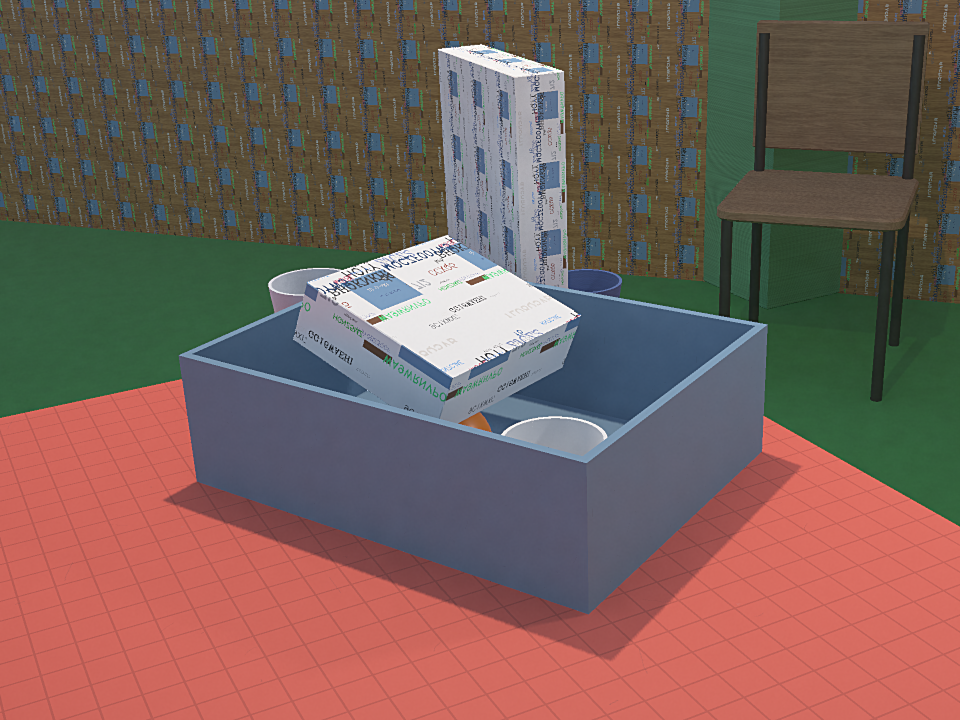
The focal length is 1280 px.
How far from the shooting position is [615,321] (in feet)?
3.829

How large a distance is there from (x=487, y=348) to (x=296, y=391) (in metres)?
0.158

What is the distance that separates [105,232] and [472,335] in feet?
13.329

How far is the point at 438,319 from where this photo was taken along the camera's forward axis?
41.70 inches

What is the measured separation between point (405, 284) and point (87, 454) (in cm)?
35.0

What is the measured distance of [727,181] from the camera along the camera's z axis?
378.8 centimetres

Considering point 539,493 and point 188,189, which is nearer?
point 539,493

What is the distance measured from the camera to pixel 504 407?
123.6cm

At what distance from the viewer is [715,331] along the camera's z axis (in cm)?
110.9

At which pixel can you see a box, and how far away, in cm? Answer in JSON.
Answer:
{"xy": [506, 160], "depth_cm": 121.8}

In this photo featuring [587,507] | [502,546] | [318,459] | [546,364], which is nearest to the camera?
[587,507]

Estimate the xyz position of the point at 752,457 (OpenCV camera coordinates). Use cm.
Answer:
(23.8, 8.5, 111.5)

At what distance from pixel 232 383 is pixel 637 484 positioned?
34.7cm

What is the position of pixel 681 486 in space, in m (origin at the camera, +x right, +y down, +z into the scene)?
(0.158, 0.099, 1.000)

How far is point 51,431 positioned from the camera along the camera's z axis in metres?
1.238

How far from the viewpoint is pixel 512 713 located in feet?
2.654

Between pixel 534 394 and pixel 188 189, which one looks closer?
pixel 534 394

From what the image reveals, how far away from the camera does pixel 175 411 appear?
1.270 m
